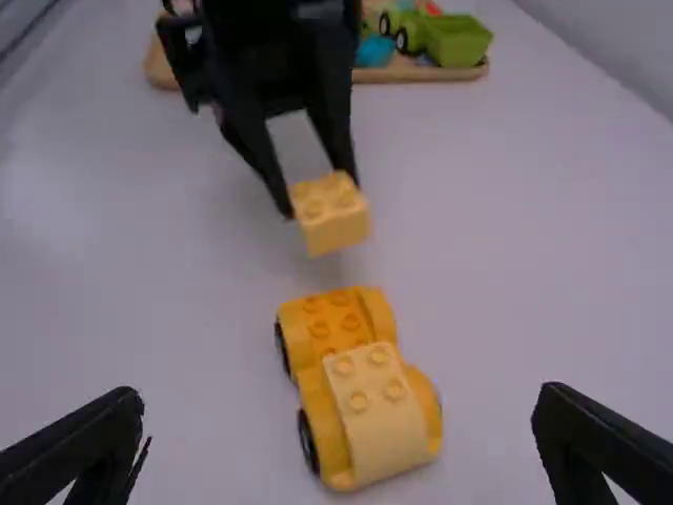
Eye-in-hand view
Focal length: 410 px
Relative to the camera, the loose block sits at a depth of 7 inches.
